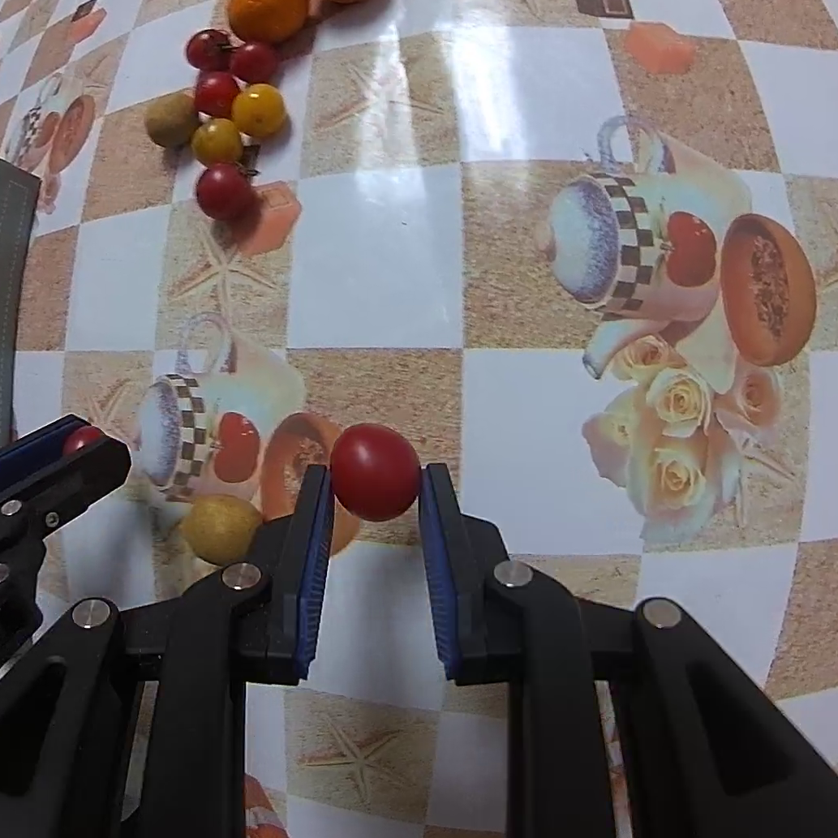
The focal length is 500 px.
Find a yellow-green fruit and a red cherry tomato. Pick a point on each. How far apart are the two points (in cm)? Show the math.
Yellow-green fruit: pixel (221, 525), depth: about 15.5 cm
Red cherry tomato: pixel (374, 466), depth: about 10.9 cm
Offset in the image plane: about 6.0 cm
Depth offset = 15.5 - 10.9 = 4.6 cm
Total distance = sqrt(offset in the image plane^2 + depth offset^2) = sqrt(6.0^2 + 4.6^2) = 7.6 cm
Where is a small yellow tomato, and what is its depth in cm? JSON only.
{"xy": [216, 144], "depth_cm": 17.9}
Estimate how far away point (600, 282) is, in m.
0.15
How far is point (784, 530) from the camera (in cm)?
11.9
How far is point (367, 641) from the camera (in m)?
0.16
